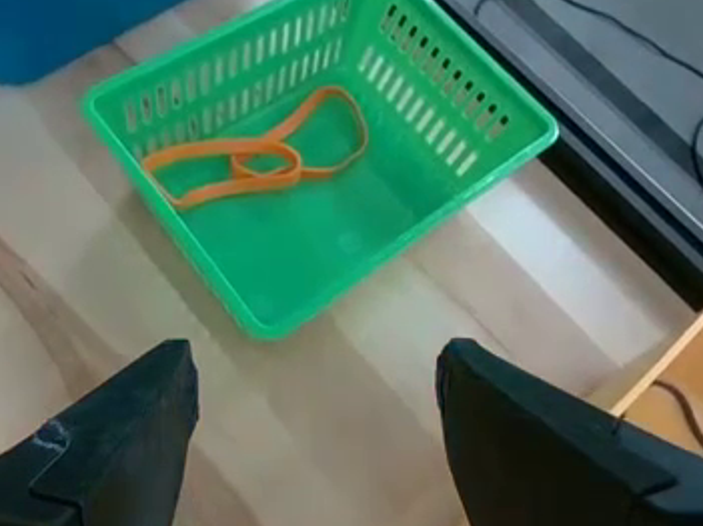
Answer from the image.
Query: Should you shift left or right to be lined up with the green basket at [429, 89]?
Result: right
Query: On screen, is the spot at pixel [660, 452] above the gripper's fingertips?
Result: no
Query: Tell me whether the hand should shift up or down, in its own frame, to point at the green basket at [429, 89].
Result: up
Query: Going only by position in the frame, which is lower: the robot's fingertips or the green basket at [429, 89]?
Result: the robot's fingertips
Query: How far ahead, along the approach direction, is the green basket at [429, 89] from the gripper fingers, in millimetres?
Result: 203 mm
